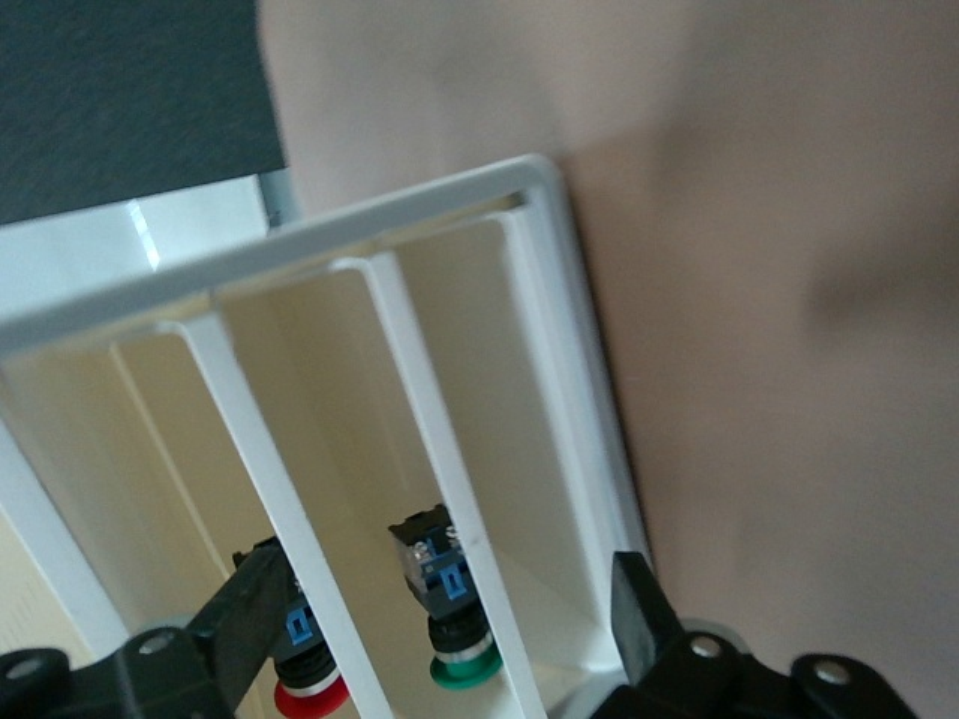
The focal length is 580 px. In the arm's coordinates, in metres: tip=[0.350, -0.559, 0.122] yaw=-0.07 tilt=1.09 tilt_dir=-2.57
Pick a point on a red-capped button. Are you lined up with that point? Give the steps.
Red-capped button: pixel (310, 692)
Where the gripper would land if lowered vertically: (738, 413)
Gap right in the picture ≈ -0.076 m
Gap up in the picture ≈ -0.157 m
Picture right, in the arm's axes = (cos(yaw), sin(yaw)) = (cos(-0.07), sin(-0.07)) = (0.998, -0.070)
Picture up, in the arm's axes = (-sin(yaw), cos(yaw)) = (0.070, 0.998)
Move = gap right * picture right + gap up * picture up = -0.076 * (0.998, -0.070) + (-0.157) * (0.070, 0.998) = (-0.087, -0.151) m
Goal = tip + move = (0.350, -0.559) + (-0.087, -0.151) = (0.263, -0.710) m
Distance to move = sqrt((-0.087)^2 + (-0.151)^2) = 0.174 m
Lined up (within 0.02 m)? 0.174 >= 0.02, so no
